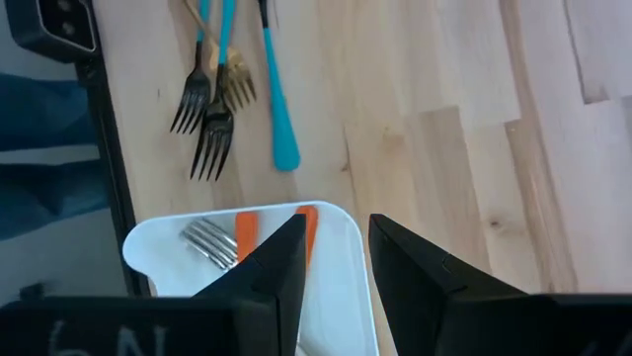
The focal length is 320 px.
Q: Please estimate how far the white tray located at 133,248 lies from pixel 495,108. Report lengths in cm.
A: 27
Q: Please estimate how far pixel 228,239 lies from pixel 65,41. Report lengths in cm.
A: 19
Q: Please estimate how far pixel 125,185 lies from pixel 492,60. Report lengths in cm.
A: 31
